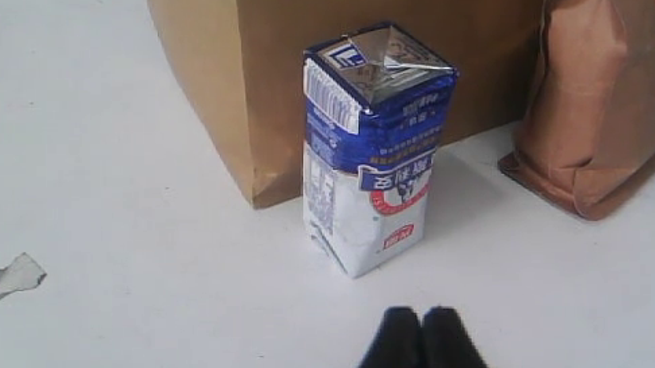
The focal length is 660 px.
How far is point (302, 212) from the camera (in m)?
0.331
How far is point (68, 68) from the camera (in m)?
0.408
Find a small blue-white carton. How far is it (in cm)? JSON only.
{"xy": [375, 148], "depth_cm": 24.6}
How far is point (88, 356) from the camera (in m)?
0.264
